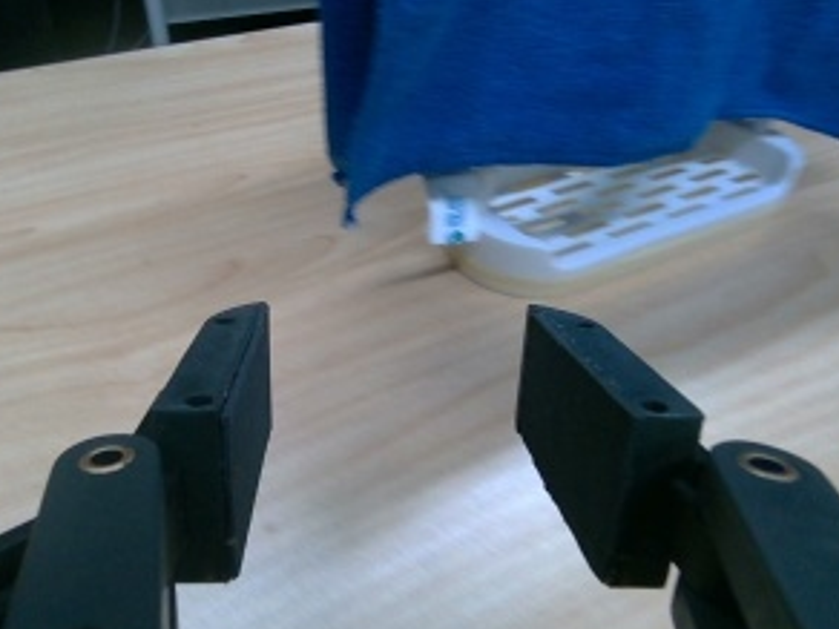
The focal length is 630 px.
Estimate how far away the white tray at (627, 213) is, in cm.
27.5
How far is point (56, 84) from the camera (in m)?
0.375
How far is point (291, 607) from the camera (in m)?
0.158
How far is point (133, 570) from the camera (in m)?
0.053
